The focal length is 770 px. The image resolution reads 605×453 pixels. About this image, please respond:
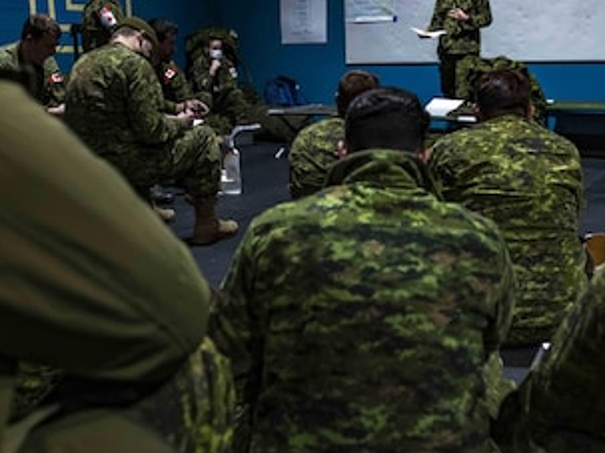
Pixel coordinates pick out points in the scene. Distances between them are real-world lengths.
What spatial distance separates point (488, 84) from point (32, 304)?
221 centimetres

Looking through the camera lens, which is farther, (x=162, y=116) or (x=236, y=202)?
(x=236, y=202)

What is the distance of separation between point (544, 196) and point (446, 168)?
1.03 ft

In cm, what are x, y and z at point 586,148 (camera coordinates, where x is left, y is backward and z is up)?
(-251, -674, 69)

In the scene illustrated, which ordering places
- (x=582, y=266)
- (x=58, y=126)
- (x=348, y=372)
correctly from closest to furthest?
1. (x=58, y=126)
2. (x=348, y=372)
3. (x=582, y=266)

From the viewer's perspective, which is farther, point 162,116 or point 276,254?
point 162,116

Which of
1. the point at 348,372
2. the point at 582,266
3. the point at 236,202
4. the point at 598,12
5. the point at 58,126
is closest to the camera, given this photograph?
the point at 58,126

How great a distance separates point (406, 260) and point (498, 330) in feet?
0.83

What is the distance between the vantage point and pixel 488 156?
2364 millimetres

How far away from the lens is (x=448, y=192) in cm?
247

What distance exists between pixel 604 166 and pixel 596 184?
2.47 feet

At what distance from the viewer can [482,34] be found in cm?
718

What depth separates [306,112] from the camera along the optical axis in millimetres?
7076

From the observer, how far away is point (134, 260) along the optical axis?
62cm

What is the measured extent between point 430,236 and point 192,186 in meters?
2.97

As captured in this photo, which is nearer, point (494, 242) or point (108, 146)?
point (494, 242)

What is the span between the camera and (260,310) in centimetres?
138

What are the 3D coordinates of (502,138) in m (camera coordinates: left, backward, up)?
(-0.62, -2.38, 0.27)

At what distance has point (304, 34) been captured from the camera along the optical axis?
8333 millimetres

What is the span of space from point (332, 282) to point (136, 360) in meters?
0.66

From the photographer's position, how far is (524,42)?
6.97 metres

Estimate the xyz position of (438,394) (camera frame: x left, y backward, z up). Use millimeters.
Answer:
(-230, -1310, -282)

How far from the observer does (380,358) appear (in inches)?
50.8
